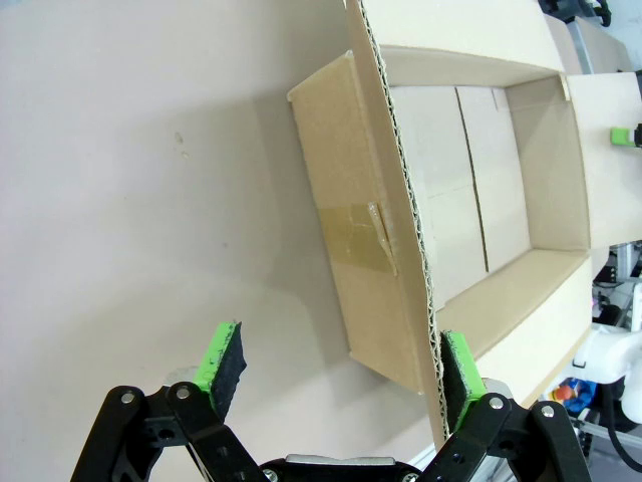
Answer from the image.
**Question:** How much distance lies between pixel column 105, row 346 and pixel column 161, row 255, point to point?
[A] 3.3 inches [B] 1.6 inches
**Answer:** [A]

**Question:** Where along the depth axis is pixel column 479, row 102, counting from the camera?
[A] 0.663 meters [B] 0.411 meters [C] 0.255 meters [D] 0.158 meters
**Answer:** [B]

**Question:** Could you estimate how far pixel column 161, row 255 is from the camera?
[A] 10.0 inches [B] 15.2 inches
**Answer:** [A]

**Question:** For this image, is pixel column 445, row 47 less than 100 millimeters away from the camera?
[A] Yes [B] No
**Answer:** [B]

